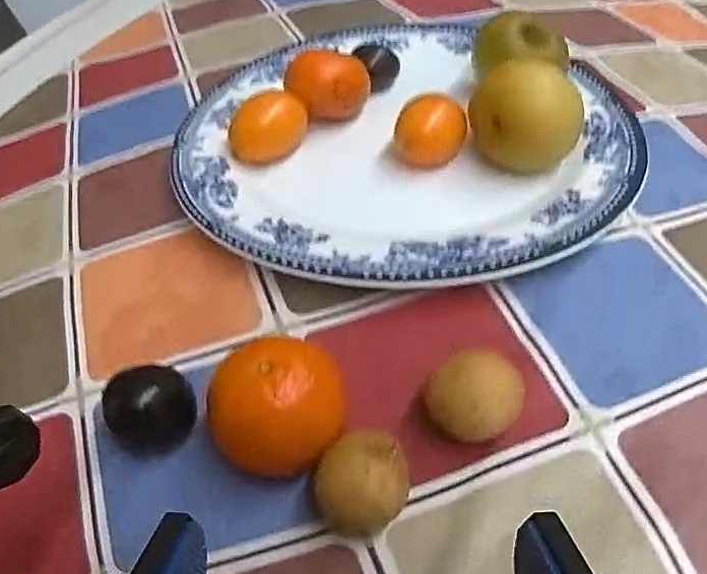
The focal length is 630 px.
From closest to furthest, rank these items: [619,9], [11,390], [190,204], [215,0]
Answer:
[11,390]
[190,204]
[619,9]
[215,0]

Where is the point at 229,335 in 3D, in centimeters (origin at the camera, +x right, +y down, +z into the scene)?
(-4.4, 1.7, 21.6)

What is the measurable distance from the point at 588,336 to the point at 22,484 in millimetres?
198

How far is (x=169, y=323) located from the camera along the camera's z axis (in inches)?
8.78

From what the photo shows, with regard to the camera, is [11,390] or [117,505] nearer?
[117,505]

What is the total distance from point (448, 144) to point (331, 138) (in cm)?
6.2

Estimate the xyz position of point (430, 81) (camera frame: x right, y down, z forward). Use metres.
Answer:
(0.040, -0.111, 0.323)

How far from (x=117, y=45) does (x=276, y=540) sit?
1.303ft

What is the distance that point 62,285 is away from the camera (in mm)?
244

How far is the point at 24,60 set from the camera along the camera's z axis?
44.3cm

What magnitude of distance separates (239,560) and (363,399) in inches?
2.48

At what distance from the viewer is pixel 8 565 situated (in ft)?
0.52

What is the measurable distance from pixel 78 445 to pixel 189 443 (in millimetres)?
40

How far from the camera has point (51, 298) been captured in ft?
0.79

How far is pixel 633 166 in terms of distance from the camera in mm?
244

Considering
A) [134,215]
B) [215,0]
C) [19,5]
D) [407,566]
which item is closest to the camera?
[407,566]

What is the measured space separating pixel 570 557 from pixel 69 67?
44.9 cm

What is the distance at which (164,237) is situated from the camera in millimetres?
258

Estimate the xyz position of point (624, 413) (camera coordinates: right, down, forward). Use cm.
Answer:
(8.5, 3.8, 18.0)

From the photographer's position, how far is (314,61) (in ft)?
0.92

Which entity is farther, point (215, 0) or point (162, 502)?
point (215, 0)

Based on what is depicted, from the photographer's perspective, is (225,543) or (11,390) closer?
(225,543)

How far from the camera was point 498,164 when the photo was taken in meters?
0.26
